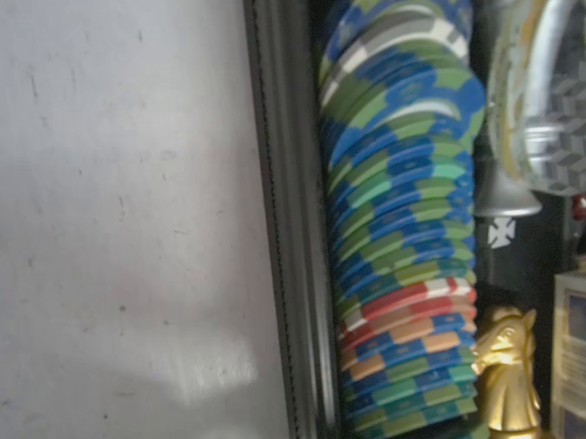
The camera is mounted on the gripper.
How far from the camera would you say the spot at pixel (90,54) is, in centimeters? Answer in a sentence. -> The camera is separated from the spot at pixel (90,54) by 8.2 centimetres.
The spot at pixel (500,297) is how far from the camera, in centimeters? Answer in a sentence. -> The spot at pixel (500,297) sits 12.9 centimetres from the camera.
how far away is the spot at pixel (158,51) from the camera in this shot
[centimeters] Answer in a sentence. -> The spot at pixel (158,51) lies at roughly 8.8 centimetres from the camera.
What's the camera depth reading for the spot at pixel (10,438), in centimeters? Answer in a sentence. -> The estimated depth of the spot at pixel (10,438) from the camera is 7.9 centimetres.
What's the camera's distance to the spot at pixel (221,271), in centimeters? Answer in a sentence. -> The range from the camera to the spot at pixel (221,271) is 9.9 centimetres.
